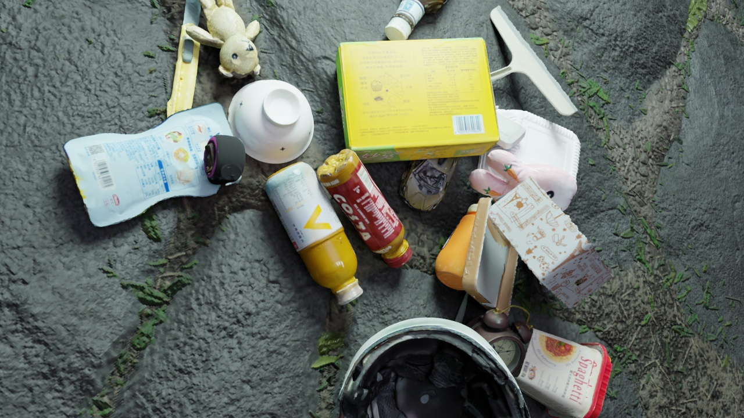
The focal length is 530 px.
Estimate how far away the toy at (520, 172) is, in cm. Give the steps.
Endpoints: (473, 170), (570, 203)
Real span ~ 15.6 cm
Span in pixels = sqrt((570 - 473)**2 + (203 - 170)**2) = 102 px
Distance = focal length * real span / span in pixels = 530 * 15.6 / 102 = 81.1 cm
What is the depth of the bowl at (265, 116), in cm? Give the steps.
Endpoints: (228, 121), (313, 121)
Real span ~ 11.2 cm
Span in pixels = 313 - 228 = 85 px
Distance = focal length * real span / span in pixels = 530 * 11.2 / 85 = 69.8 cm
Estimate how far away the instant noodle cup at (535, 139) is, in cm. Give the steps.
Endpoints: (480, 156), (579, 156)
Real span ~ 16.2 cm
Span in pixels = 579 - 480 = 99 px
Distance = focal length * real span / span in pixels = 530 * 16.2 / 99 = 86.7 cm
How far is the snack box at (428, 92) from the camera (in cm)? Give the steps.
Endpoints: (340, 100), (494, 100)
Real span ~ 21.7 cm
Span in pixels = 494 - 340 = 154 px
Distance = focal length * real span / span in pixels = 530 * 21.7 / 154 = 74.7 cm
